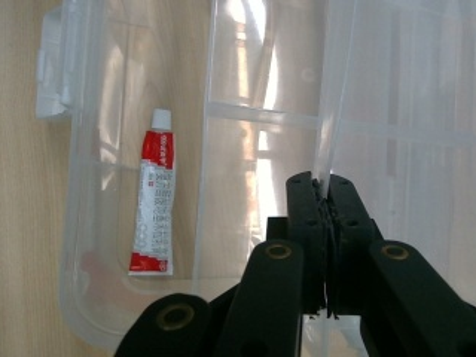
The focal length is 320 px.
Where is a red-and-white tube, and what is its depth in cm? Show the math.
Pixel: (153, 201)
Edge pixels: (150, 275), (156, 108)
Size in the image = √((156 − 150)² + (275 − 108)²) = 167 px
Actual size ≈ 13.6 cm
Distance from the camera = focal length × actual size ÷ size in the image = 320 × 13.6 ÷ 167 = 26.1 cm
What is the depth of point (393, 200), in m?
0.310
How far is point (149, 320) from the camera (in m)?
0.055
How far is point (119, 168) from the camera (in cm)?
25.8
